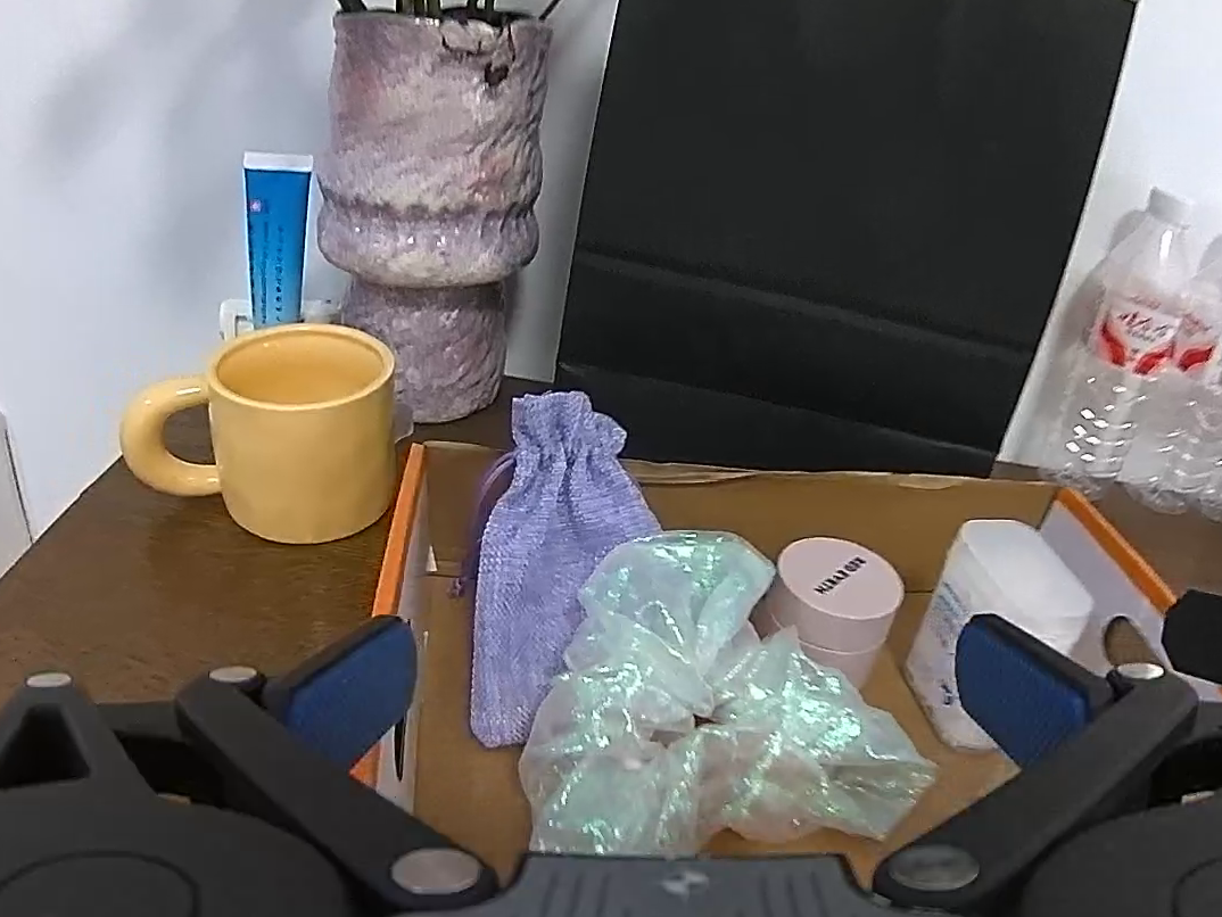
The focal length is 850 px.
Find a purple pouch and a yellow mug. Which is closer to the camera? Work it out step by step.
Purple pouch: at (571, 504), depth: about 33.4 cm
Yellow mug: at (325, 371), depth: about 41.9 cm
Depths: 33.4 < 41.9
Closer: purple pouch
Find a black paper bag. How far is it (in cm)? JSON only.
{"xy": [843, 155], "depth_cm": 40.1}
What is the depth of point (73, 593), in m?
0.31
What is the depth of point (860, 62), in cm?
38.1
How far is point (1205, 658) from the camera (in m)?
0.15
